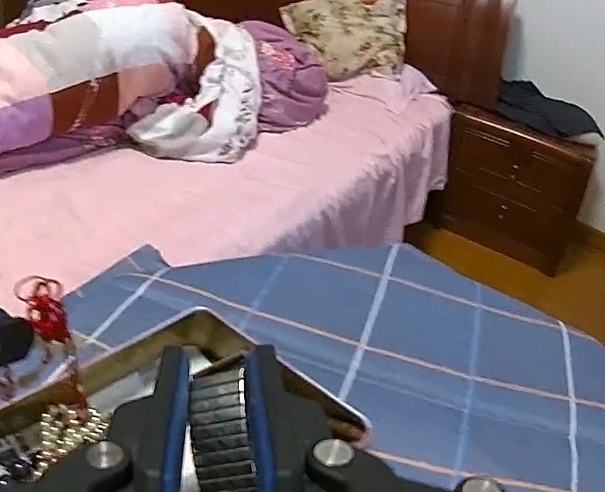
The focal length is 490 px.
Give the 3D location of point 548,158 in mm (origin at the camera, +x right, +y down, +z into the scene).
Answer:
(825, -277, 1455)

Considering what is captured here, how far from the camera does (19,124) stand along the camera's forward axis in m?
0.789

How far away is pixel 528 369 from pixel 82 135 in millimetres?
921

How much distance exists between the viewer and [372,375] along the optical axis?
0.345m

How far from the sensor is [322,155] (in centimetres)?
109.4

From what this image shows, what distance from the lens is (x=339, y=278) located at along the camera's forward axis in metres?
0.427

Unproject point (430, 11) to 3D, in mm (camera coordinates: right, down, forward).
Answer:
(499, -836, 1601)

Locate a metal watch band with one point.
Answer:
(223,458)

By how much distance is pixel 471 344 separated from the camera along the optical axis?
379mm

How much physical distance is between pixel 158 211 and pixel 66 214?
0.155 m

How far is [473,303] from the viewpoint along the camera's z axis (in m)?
0.422

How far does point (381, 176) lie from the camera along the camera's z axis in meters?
1.141

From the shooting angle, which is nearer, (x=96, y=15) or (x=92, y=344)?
(x=92, y=344)

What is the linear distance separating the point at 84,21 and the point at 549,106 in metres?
1.552

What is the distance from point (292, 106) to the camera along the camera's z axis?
47.21 inches

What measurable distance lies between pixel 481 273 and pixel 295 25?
1.110 m

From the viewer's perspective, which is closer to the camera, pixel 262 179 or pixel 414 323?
pixel 414 323

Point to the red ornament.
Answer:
[48, 310]

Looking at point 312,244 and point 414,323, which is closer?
point 414,323
